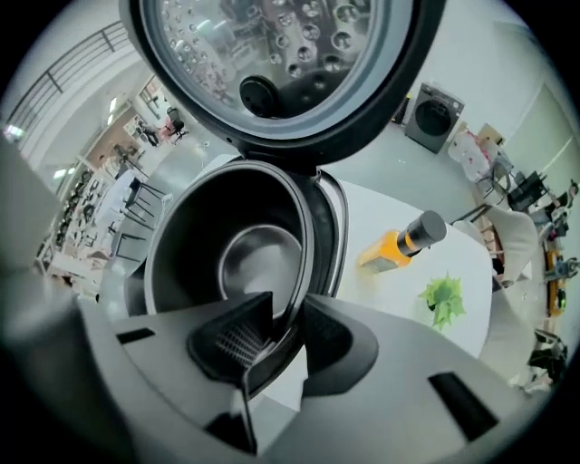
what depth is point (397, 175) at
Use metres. 1.28
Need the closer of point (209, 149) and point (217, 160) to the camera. point (217, 160)
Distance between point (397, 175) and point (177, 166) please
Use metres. 3.74
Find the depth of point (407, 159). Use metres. 1.32
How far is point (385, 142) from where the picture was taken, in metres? 1.46
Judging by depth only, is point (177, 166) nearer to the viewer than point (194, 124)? Yes
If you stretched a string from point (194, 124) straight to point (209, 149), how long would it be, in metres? 2.72
